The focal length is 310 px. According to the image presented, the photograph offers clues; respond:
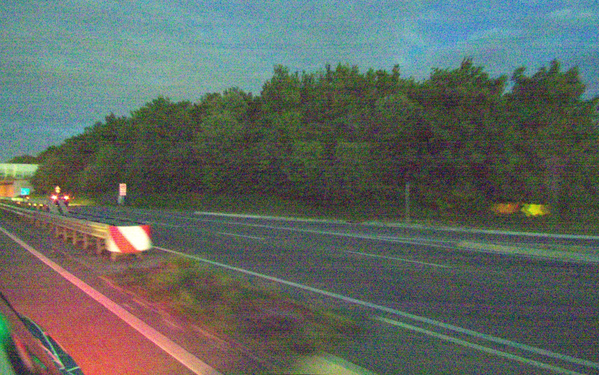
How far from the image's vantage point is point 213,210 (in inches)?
1223

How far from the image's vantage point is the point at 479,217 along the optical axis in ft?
67.9

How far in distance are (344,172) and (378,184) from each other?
2807mm

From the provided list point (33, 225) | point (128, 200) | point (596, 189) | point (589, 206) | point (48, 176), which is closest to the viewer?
point (33, 225)

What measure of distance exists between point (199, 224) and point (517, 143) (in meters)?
21.6

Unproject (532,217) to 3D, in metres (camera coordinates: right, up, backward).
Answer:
(15.72, -2.00, -20.64)

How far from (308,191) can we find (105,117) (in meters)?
73.8

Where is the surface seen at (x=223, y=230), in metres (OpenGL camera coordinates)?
(-3.11, -1.85, -13.62)

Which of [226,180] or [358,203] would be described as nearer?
[358,203]

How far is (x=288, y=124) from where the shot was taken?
29325 mm

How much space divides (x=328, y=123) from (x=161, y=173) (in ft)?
73.8

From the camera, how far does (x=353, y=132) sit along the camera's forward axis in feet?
96.2

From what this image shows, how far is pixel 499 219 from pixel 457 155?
4.81m

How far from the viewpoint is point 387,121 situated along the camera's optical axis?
1138 inches

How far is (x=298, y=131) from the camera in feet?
103

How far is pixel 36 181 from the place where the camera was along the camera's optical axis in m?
78.6

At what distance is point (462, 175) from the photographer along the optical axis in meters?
21.9

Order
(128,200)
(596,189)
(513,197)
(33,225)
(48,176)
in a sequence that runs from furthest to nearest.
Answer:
(48,176), (128,200), (596,189), (513,197), (33,225)

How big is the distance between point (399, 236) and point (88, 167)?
78.2 metres

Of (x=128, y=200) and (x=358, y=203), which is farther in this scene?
(x=128, y=200)

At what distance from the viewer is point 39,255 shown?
7052 mm

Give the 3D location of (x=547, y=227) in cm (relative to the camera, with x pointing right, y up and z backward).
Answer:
(1605, -251, -1974)
